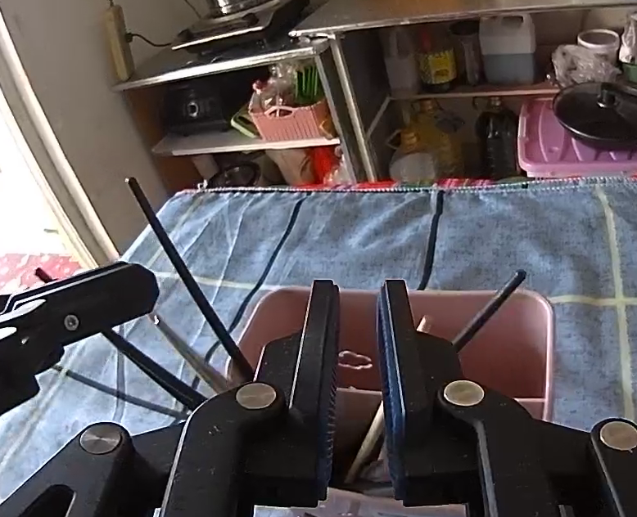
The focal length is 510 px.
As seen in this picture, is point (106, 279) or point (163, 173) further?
point (163, 173)

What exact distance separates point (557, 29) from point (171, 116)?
4.189ft

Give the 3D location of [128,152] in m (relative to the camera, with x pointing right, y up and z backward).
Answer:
(-0.624, 0.326, -1.542)

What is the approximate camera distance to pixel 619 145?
1.04m

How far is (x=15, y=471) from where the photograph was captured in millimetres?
382

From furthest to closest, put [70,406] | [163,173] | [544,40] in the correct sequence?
[163,173]
[544,40]
[70,406]

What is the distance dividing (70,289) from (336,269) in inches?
13.53

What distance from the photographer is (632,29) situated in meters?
1.04

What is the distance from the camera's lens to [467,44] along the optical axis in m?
1.33

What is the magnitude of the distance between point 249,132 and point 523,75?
0.83 metres

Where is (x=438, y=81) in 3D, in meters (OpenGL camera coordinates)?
(0.361, 0.528, -1.420)

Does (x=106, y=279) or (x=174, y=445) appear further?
(x=106, y=279)

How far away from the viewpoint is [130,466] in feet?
0.24

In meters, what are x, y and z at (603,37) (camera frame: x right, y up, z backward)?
(0.846, 0.628, -1.211)

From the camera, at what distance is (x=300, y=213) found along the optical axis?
1.853 ft

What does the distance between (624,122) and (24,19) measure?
5.321 feet

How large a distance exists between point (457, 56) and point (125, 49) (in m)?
1.03

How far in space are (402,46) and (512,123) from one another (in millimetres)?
419

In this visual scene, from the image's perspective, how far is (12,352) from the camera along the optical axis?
4.34 inches

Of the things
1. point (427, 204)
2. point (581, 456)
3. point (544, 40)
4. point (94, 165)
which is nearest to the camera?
point (581, 456)

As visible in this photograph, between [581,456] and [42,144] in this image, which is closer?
[581,456]

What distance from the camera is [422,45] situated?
1368mm

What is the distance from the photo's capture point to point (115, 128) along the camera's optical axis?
1475 mm
